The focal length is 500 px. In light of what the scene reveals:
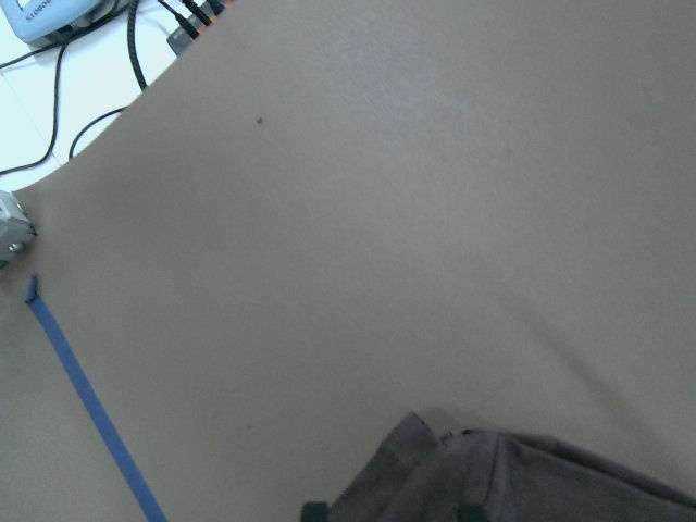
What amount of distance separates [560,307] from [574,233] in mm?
38

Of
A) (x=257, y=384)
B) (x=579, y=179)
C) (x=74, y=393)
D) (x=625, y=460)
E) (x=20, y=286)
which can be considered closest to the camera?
(x=625, y=460)

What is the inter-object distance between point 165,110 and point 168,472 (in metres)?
0.221

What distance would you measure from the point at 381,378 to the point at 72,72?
458 millimetres

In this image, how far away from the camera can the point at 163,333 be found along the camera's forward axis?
296 mm

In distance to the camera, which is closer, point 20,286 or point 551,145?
point 551,145

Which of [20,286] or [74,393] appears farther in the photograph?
[20,286]

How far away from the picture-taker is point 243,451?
27.1 centimetres

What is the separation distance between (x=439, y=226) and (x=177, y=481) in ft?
0.656

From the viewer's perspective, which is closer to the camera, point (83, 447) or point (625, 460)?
point (625, 460)

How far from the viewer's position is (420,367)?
0.256m

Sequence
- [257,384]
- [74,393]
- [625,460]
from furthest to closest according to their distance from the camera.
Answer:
[74,393], [257,384], [625,460]

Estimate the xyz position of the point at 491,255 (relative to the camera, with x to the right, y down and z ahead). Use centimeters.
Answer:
(7.3, -0.2, 25.8)

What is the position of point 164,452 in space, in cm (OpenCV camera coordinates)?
(-10.4, 10.9, 28.2)

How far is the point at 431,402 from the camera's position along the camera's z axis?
251mm

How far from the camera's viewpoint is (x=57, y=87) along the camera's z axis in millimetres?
498

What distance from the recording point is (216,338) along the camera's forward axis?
0.287 meters

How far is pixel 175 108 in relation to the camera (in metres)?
0.325

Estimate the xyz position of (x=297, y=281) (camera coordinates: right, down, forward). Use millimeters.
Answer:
(-29, 12, 281)

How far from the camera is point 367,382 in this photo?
0.261 m

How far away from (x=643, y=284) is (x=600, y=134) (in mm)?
78

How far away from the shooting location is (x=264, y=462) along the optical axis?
10.50 inches

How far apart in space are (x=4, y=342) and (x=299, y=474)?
213mm
